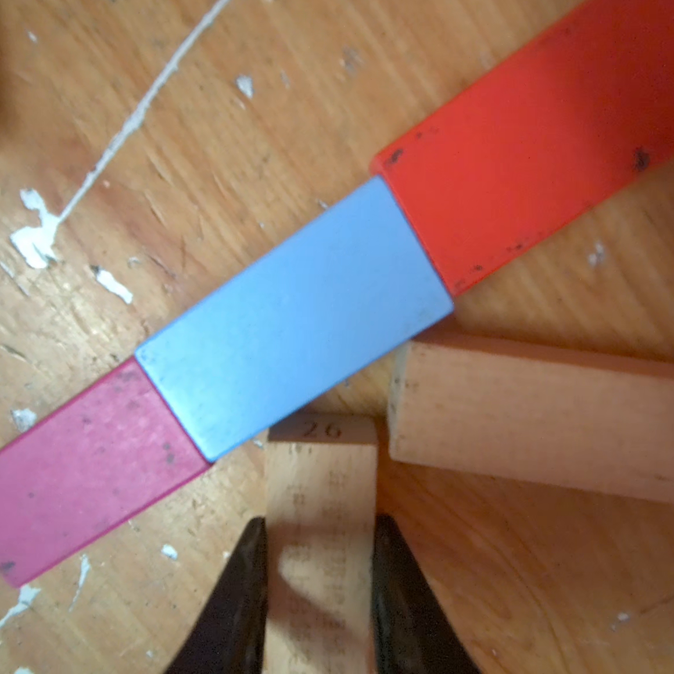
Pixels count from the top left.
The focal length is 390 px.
In standard image coordinates, is the x value of the red block seen at (560, 129) less than half the image width? Answer: no
Which of the blue block seen at (293, 315) or the pale wood block seen at (322, 477) survives longer if the picture is cropped downward from its top? Answer: the pale wood block
Which direction, left or right, in the image should the red block seen at (560, 129) be carried to place it onto the blue block seen at (293, 315)? Answer: left
If the arm was aimed at the pale wood block seen at (322, 477) but stopped at the magenta block seen at (70, 466), on which side of its target did it miss, left or right? Answer: left
To push the magenta block seen at (70, 466) off the nearer of the photo's left and right edges, which side of it do I poke, right or left? Answer: right
